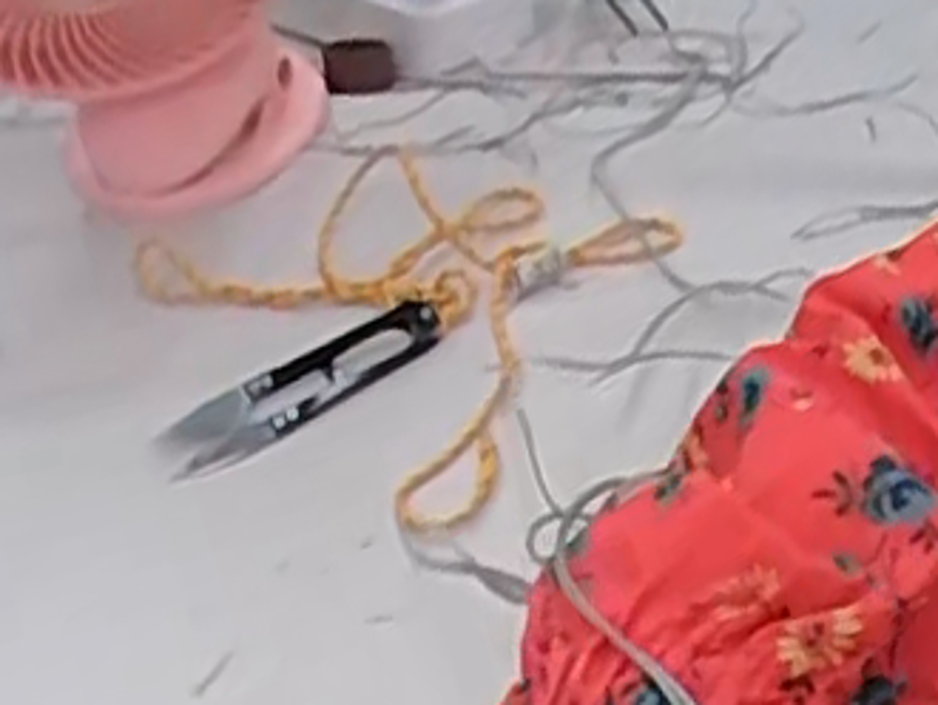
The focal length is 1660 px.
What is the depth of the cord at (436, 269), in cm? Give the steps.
Edge pixels: (139, 245), (488, 505)
Actual span ≈ 15.6 cm
Span in the image = √((488 − 139)² + (505 − 245)²) = 435 px
Distance = focal length × actual span ÷ span in the image = 1660 × 15.6 ÷ 435 = 59.5 cm
